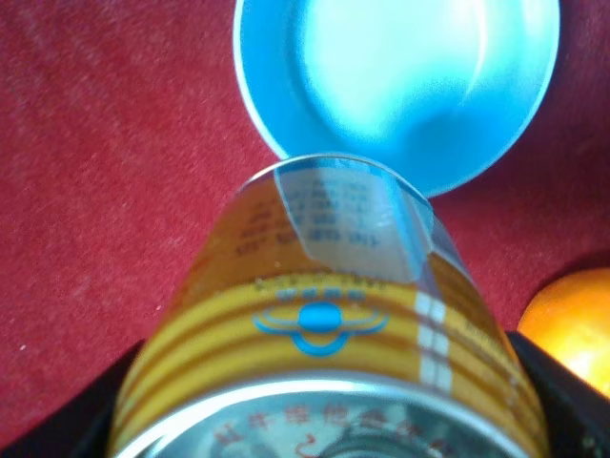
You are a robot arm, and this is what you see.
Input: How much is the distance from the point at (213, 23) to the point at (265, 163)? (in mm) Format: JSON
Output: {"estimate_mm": 67}
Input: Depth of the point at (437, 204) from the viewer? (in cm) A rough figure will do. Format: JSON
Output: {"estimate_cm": 28}
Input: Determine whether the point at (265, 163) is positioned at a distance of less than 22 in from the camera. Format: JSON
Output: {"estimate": true}
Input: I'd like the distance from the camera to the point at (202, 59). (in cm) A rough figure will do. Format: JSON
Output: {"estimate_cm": 27}
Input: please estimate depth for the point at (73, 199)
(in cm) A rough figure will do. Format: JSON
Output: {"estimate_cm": 29}
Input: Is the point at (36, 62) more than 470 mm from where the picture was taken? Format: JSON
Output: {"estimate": false}
